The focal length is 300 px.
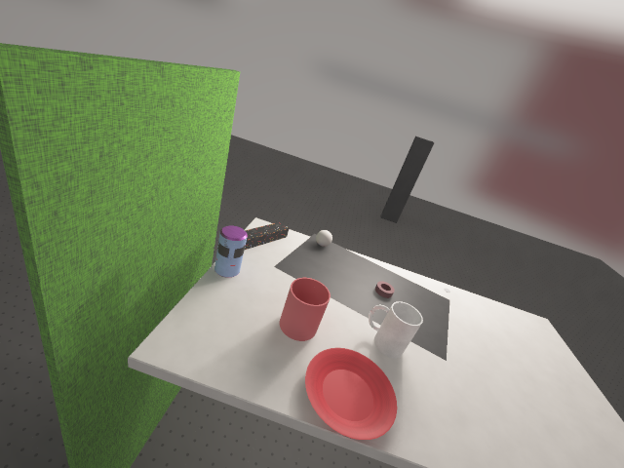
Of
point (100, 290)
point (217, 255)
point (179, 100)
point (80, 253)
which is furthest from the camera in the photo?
point (217, 255)

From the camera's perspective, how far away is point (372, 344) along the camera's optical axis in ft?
2.370

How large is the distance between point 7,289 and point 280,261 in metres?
1.689

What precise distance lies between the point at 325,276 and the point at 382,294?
0.179 metres

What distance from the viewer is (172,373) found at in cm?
53.1

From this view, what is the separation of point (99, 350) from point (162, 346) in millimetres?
244

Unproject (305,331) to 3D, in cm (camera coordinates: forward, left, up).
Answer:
(65.8, 1.4, -21.3)

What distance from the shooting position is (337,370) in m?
0.626

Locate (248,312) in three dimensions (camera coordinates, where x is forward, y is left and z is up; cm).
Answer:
(70.0, 14.8, -18.2)

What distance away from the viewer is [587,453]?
2.058 feet

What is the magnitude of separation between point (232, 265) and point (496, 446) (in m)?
0.672

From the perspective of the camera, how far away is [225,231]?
0.739 m

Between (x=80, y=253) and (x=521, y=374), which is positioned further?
(x=521, y=374)

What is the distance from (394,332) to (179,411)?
1.154 metres

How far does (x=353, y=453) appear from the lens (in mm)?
1382

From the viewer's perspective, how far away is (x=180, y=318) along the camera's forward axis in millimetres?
634

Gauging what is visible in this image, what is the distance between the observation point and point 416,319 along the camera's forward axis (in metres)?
0.702

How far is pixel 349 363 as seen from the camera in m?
0.643

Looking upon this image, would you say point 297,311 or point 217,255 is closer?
point 297,311

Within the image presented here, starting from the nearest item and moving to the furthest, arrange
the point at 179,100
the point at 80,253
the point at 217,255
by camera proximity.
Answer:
the point at 80,253 → the point at 179,100 → the point at 217,255

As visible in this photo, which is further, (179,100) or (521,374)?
(521,374)

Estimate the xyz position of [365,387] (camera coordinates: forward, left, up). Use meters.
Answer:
(0.610, -0.107, -0.310)

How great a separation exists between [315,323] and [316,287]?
0.277 ft
